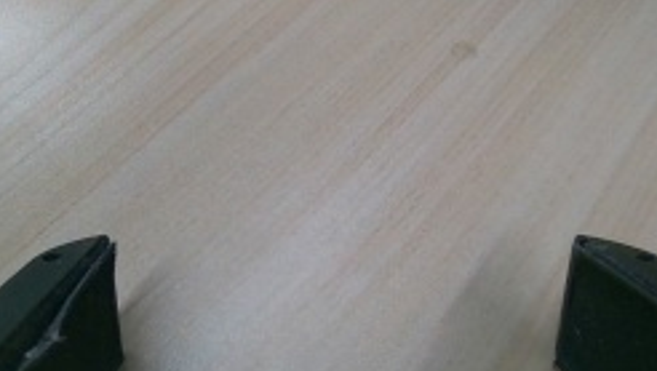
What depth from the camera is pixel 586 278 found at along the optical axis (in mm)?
88

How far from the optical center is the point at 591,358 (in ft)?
0.287

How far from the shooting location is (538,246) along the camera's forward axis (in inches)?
4.92

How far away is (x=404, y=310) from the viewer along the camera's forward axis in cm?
11.4

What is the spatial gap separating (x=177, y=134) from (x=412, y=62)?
0.200 ft

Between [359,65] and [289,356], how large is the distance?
7.5 centimetres

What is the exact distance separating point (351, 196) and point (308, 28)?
0.051 m

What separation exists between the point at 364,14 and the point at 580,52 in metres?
0.056

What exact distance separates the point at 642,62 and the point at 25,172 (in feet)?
0.498

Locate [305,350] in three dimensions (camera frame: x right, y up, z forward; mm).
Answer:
(-4, -31, 108)

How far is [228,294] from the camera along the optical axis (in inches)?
4.44

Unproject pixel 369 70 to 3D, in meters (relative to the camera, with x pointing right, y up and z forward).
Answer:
(0.010, 0.028, 0.147)

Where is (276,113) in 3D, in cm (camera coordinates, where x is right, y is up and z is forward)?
(-1.2, 1.7, 13.7)

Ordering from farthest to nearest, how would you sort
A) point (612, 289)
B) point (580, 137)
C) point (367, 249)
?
1. point (580, 137)
2. point (367, 249)
3. point (612, 289)

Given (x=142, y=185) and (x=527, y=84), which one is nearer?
(x=142, y=185)

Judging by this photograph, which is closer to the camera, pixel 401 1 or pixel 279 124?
pixel 279 124

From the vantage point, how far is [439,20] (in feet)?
0.519

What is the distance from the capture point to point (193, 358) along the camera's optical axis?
10.5 cm

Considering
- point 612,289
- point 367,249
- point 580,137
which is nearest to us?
point 612,289

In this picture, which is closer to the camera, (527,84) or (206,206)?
(206,206)

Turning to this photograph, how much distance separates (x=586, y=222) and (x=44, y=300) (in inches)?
4.30

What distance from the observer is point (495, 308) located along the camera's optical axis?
0.117 m

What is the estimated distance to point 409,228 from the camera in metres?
0.124
